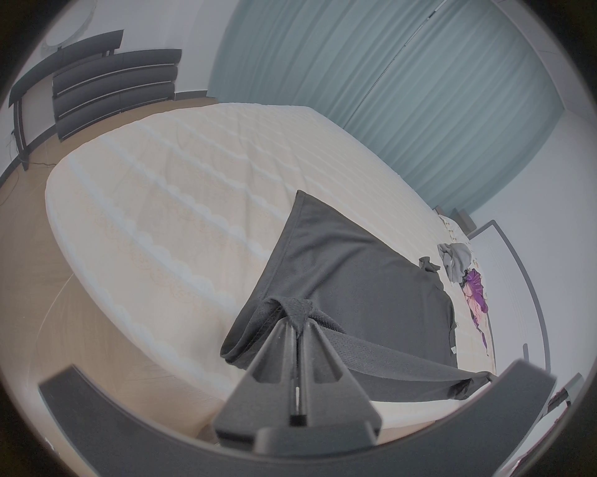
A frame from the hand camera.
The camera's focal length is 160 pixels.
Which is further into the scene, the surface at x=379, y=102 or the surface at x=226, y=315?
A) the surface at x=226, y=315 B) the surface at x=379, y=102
B) the surface at x=379, y=102
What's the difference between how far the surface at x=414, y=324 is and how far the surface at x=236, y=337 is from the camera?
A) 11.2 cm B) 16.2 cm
A) 11.2 cm
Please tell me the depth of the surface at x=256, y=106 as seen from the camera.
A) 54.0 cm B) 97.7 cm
A) 54.0 cm
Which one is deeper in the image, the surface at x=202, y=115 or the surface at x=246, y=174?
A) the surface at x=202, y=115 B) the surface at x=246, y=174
A) the surface at x=202, y=115
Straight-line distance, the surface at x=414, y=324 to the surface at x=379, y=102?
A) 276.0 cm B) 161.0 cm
B) 161.0 cm
